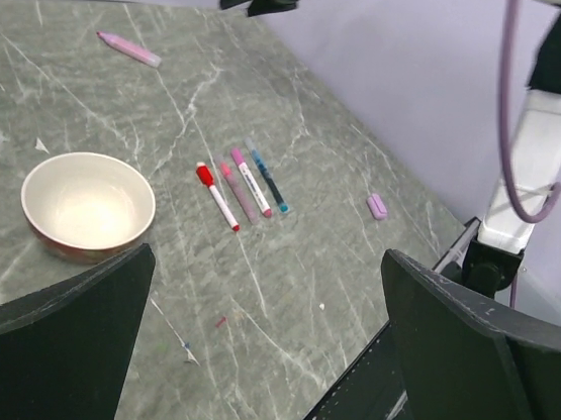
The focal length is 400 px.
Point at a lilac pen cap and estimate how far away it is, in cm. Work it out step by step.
Location: (375, 204)
Edges: (371, 195), (382, 218)
Apparent size = √((382 - 371)² + (218 - 195)²) = 25 px
Physical size ≈ 4.5 cm
Depth = focal length × physical size / apparent size = 400 × 4.5 / 25 = 72.0 cm
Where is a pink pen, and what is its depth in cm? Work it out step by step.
Location: (116, 42)
Edges: (97, 33), (160, 63)
Apparent size = √((160 - 97)² + (63 - 33)²) = 70 px
Physical size ≈ 10.5 cm
Depth = focal length × physical size / apparent size = 400 × 10.5 / 70 = 60.0 cm
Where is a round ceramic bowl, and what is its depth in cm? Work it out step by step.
Location: (89, 206)
Edges: (33, 231), (142, 176)
Apparent size = √((142 - 33)² + (231 - 176)²) = 122 px
Physical size ≈ 11.6 cm
Depth = focal length × physical size / apparent size = 400 × 11.6 / 122 = 38.0 cm
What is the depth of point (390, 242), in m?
0.641
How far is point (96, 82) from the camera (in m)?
0.560
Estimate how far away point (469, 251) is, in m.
0.516
